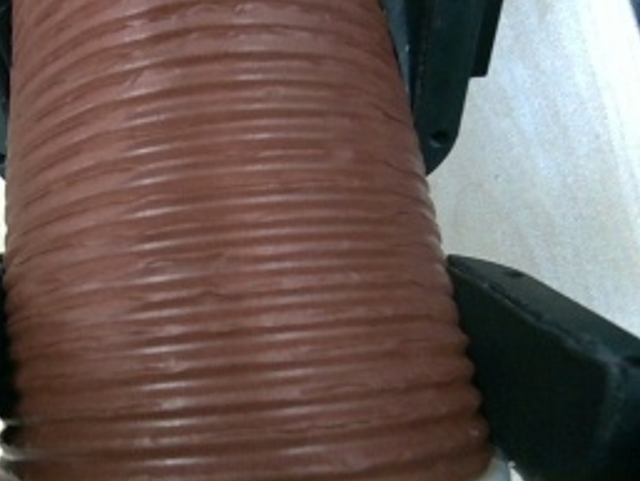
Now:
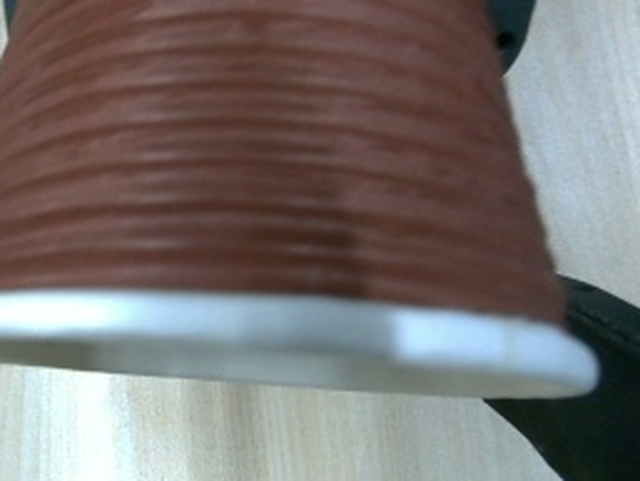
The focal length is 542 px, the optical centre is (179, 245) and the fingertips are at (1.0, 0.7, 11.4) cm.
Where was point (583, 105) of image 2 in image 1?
[559, 70]
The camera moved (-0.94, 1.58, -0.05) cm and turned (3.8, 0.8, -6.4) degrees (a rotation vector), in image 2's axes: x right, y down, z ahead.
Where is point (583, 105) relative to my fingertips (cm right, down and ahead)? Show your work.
In image 1: (559, 70)
Lens distortion: small
With the camera's turn undone = (559, 70) rotated by (-3.8, -0.8, 6.4) degrees = (556, 152)
Parallax in y = 152 - 105 = 47 px
Pixels from centre = 152 - 245 = -93 px
Depth = (focal length * move down - pixels from centre * move ahead) / parallax = (542 * 1.58 - (-93) * (-0.05)) / 47 = (856.36 - 4.65) / 47 = 851.71 / 47 = 18.1 cm
Right of the camera: about 13.7 cm
Down from the camera: about -4.7 cm
From the fingertips = (right, down, depth) - fingertips = (13.7, -4.7, 18.1) - (1.0, 0.7, 11.4) = (12.7, -5.4, 6.7) cm
Between the fingers? no
